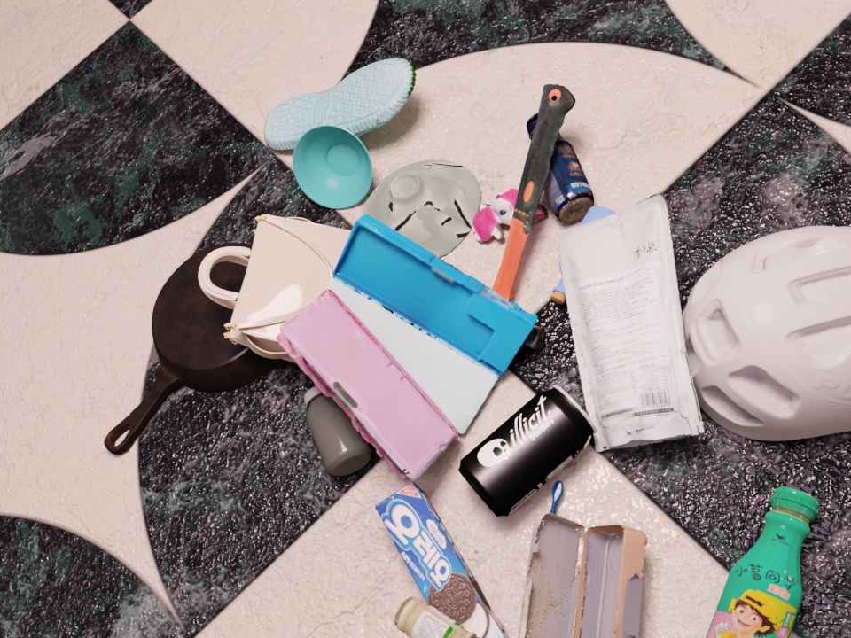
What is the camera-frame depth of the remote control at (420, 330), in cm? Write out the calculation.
Edge pixels: (385, 310), (460, 353)
Physical size across the line of sight ≈ 11.2 cm
Apparent size = √((460 − 385)² + (353 − 310)²) = 86 px
Focal length ≈ 810 px
Depth = focal length × physical size / apparent size = 810 × 11.2 / 86 = 105.5 cm
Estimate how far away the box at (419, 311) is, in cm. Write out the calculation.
Edge pixels: (334, 267), (504, 372)
Physical size across the line of sight ≈ 24.3 cm
Apparent size = √((504 − 334)² + (372 − 267)²) = 200 px
Depth = focal length × physical size / apparent size = 810 × 24.3 / 200 = 98.4 cm
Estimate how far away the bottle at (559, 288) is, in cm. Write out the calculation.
Edge pixels: (604, 206), (552, 300)
Physical size across the line of sight ≈ 13.3 cm
Apparent size = √((604 − 552)² + (300 − 206)²) = 107 px
Depth = focal length × physical size / apparent size = 810 × 13.3 / 107 = 100.7 cm
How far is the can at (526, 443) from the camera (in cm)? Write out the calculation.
Edge pixels: (477, 494), (579, 406)
Physical size across the line of sight ≈ 15.1 cm
Apparent size = √((579 − 477)² + (494 − 406)²) = 135 px
Depth = focal length × physical size / apparent size = 810 × 15.1 / 135 = 90.6 cm
